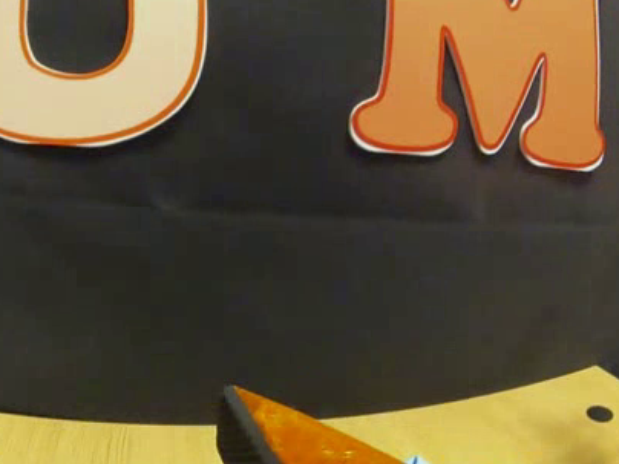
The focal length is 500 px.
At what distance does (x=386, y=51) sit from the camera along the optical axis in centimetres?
46.9

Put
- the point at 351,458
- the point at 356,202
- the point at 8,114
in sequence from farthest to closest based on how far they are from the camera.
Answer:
the point at 356,202 → the point at 8,114 → the point at 351,458

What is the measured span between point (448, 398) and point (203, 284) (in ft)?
1.286

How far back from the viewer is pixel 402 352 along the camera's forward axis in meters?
0.575

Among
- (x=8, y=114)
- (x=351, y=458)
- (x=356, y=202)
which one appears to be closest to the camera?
(x=351, y=458)

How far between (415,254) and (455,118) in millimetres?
167

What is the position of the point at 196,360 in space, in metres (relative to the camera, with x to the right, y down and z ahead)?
(-0.114, 0.160, 0.509)

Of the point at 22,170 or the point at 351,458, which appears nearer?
the point at 351,458

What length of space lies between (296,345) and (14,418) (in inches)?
13.52

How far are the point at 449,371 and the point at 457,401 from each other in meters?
0.070

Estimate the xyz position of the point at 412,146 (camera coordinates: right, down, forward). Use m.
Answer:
(0.112, -0.095, 0.498)

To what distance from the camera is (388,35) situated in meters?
0.465

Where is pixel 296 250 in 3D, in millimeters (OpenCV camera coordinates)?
(-13, 21, 501)

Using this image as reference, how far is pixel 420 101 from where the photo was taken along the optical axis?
48.9cm

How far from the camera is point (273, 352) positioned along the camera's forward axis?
0.528 meters

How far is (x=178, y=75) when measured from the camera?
1.389ft

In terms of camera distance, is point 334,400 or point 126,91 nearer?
point 126,91

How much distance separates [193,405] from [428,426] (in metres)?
0.298

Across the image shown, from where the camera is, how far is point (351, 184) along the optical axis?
19.47 inches

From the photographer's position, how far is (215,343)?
0.507 m

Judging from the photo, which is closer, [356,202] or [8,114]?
[8,114]

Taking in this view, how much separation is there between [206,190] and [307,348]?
0.747 ft

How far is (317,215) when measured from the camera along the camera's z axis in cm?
49.7
